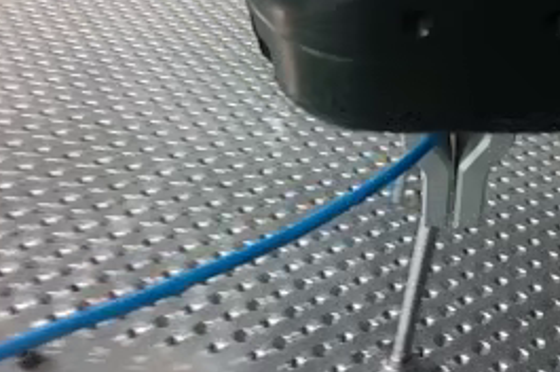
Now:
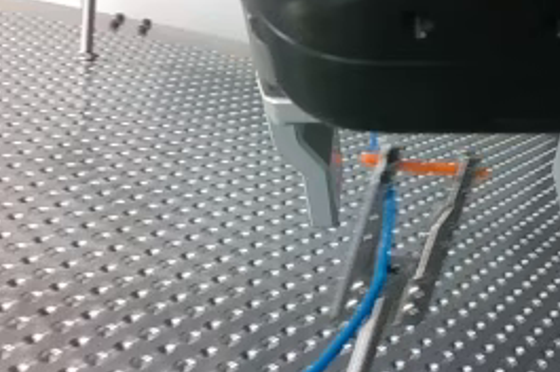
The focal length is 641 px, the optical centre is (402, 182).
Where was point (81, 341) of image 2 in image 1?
[244, 210]
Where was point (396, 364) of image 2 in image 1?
[500, 258]
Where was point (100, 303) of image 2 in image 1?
[262, 182]
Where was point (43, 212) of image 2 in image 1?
[229, 107]
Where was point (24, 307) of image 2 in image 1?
[207, 180]
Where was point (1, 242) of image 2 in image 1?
[196, 129]
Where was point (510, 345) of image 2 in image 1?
out of view
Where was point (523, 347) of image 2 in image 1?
out of view
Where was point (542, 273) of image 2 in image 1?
out of view
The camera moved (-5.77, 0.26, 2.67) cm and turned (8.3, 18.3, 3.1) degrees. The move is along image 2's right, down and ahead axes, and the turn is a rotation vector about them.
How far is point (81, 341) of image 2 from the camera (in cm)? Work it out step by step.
In image 1: (244, 210)
Lens distortion: small
Corrected for the turn = (244, 210) rotated by (-8.3, -18.3, -3.1) degrees = (-2, 333)
Parallax in x = -2 - 81 = -83 px
Pixels from centre = -2 - 402 = -404 px
Depth = (focal length × move right - pixels from centre × move ahead) / parallax = (641 × (-5.77) - (-404) × 2.67) / (-83) = (-3698.57 - (-1078.68)) / (-83) = -2619.89 / (-83) = 31.6 cm
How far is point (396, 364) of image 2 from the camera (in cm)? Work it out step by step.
In image 1: (500, 258)
Lens distortion: small
Corrected for the turn = (500, 258) rotated by (-8.3, -18.3, -3.1) degrees = (300, 355)
Parallax in x = 300 - 396 = -96 px
Pixels from centre = 300 - 402 = -102 px
Depth = (focal length × move right - pixels from centre × move ahead) / parallax = (641 × (-5.77) - (-102) × 2.67) / (-96) = (-3698.57 - (-272.34)) / (-96) = -3426.23 / (-96) = 35.7 cm
